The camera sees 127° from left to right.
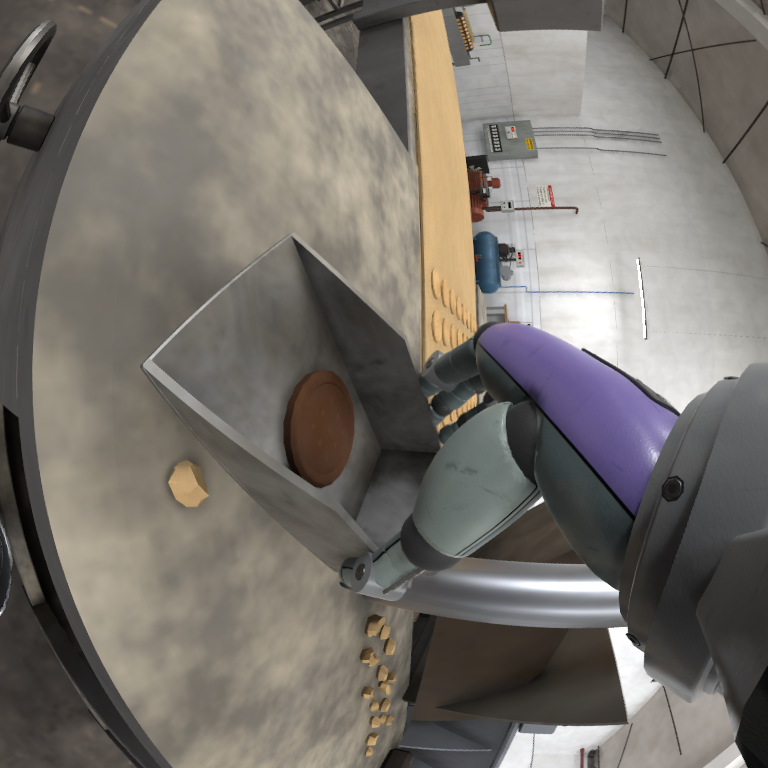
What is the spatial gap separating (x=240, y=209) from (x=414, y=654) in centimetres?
83.4

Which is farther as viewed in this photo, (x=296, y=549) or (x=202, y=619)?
(x=296, y=549)

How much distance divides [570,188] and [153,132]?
708.3cm

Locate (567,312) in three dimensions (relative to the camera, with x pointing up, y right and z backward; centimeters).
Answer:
(122.4, 314.2, -526.6)

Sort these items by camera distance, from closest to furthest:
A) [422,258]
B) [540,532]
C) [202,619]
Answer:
[202,619], [422,258], [540,532]

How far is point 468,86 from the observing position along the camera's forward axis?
4.646 metres

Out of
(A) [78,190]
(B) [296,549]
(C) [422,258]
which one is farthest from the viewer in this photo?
(C) [422,258]

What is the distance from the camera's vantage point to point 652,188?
441.8 centimetres

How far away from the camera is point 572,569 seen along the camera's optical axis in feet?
0.843

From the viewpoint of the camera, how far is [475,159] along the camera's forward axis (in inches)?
198.12

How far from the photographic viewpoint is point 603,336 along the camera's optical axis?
5032 mm

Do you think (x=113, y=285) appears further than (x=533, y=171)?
No

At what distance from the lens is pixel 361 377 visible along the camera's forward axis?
0.185m

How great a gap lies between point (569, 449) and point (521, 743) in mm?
10375

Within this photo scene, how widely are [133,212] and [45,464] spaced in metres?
0.104

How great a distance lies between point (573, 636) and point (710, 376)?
22.091ft

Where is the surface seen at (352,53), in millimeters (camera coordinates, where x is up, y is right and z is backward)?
(2779, -265, -1954)

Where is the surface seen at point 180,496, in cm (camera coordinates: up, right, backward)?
(-4.9, -8.9, -12.8)

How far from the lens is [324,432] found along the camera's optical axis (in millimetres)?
153

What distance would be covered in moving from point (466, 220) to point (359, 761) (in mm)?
1305

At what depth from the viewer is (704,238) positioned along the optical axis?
4069 millimetres

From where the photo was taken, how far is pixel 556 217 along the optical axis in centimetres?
523.8
